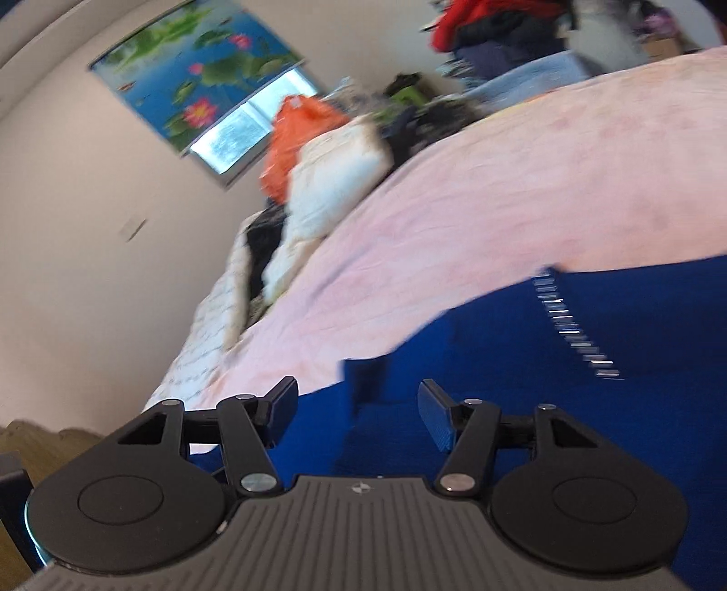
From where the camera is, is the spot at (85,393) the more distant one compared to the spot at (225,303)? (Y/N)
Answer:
Y.
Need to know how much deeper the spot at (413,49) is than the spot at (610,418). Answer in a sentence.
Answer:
I'd say 1881 mm.
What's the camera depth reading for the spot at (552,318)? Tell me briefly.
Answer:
Roughly 212 mm from the viewpoint.
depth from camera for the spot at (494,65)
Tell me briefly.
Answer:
Depth: 1140 mm.
